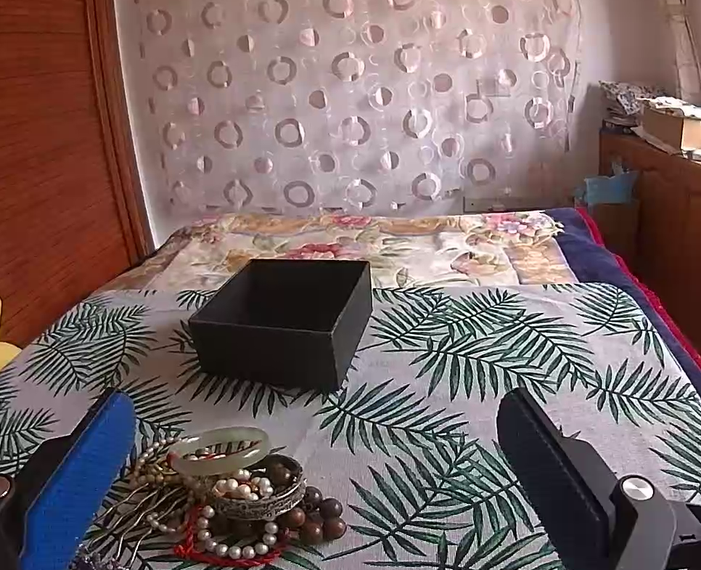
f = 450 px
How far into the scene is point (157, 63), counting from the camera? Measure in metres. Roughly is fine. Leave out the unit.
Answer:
2.0
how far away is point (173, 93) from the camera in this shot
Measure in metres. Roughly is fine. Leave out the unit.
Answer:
2.1
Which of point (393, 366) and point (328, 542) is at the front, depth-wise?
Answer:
point (328, 542)
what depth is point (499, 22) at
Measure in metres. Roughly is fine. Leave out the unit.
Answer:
1.8
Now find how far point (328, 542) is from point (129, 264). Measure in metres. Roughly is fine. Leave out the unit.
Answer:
1.4
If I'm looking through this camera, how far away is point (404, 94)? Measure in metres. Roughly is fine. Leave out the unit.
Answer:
2.0
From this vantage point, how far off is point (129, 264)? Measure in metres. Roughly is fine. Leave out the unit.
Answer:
1.4
